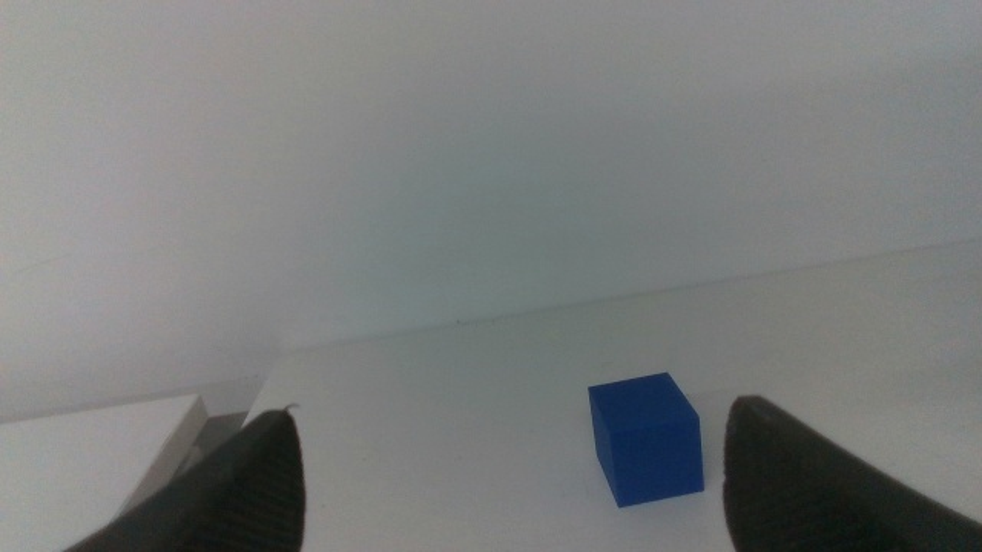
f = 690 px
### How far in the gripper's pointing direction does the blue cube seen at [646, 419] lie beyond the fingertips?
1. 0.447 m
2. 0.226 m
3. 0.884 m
2

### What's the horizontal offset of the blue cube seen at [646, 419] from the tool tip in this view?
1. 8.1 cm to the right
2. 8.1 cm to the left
1

